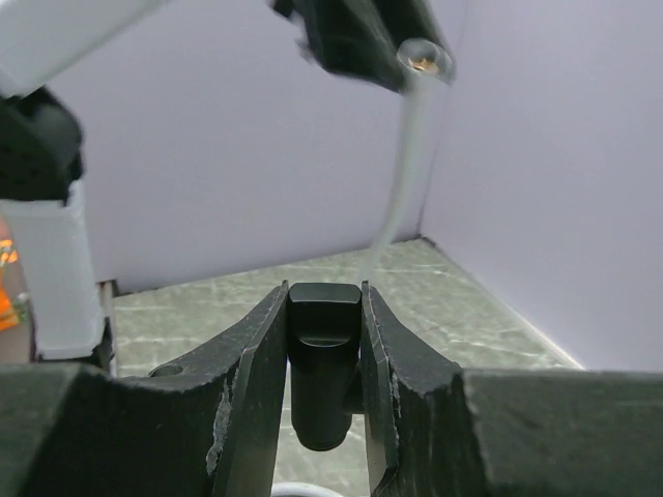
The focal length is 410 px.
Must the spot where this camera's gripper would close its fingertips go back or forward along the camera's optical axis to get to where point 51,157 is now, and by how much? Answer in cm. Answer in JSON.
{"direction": "forward", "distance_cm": 18.0}

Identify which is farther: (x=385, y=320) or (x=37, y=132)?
(x=37, y=132)

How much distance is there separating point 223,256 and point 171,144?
258mm

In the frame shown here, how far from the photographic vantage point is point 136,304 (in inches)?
29.16

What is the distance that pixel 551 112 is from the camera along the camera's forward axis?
0.703 metres

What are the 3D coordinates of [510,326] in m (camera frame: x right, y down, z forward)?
(0.338, 0.159, 0.803)

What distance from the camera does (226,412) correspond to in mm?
63

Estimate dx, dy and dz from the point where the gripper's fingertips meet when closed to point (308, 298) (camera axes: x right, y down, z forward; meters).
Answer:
(-0.005, -0.002, -0.017)

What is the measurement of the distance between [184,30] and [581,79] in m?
0.631

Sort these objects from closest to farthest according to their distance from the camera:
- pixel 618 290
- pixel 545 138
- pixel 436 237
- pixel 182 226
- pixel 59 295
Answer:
pixel 59 295
pixel 618 290
pixel 545 138
pixel 182 226
pixel 436 237

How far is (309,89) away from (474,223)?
463 millimetres

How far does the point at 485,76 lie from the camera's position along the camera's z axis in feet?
2.668

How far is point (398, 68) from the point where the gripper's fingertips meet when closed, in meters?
0.148

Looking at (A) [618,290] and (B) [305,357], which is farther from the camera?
(A) [618,290]

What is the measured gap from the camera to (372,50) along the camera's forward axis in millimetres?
236

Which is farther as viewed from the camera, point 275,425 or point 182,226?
point 182,226

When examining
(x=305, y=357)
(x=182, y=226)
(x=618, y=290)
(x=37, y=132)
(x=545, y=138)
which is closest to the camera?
(x=305, y=357)

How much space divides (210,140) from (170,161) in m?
0.079

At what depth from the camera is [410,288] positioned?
0.872 metres

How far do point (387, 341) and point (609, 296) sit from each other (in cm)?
72.9

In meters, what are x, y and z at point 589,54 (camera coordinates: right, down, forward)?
(0.392, -0.301, 0.630)

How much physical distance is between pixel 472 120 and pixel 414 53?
0.688 metres

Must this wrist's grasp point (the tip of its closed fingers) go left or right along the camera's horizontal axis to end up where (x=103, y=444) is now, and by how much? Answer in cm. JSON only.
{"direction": "left", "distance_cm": 1.6}

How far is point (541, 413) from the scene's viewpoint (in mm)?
31

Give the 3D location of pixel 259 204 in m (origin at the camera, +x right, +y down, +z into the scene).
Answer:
(-0.163, -0.086, 0.835)

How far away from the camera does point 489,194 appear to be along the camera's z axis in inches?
34.01

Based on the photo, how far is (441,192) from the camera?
0.995 m
